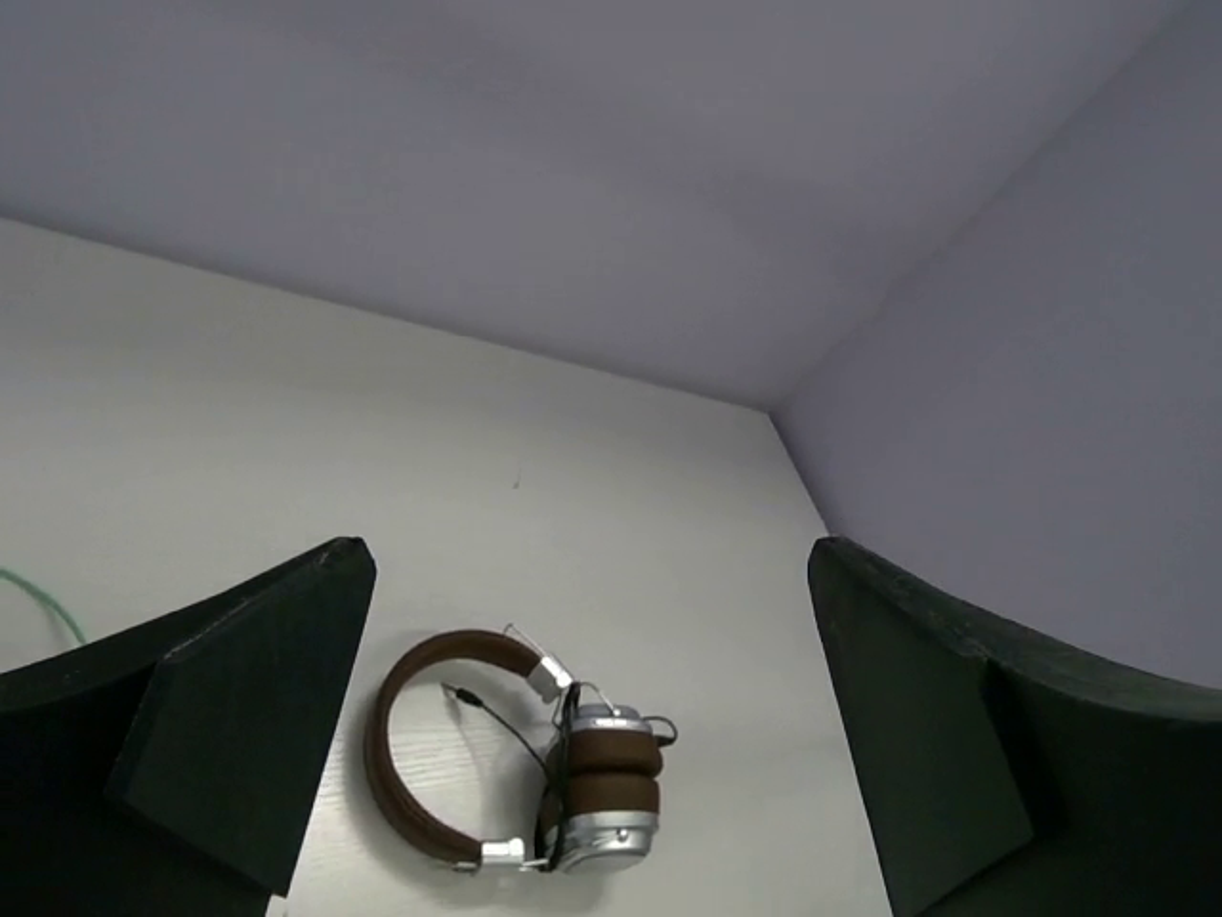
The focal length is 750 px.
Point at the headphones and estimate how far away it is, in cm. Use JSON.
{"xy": [596, 826], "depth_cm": 45.4}
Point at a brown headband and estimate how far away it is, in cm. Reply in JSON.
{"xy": [489, 648], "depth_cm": 52.1}
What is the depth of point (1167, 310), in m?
0.694
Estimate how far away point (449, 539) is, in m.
0.594
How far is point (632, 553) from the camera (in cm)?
70.2
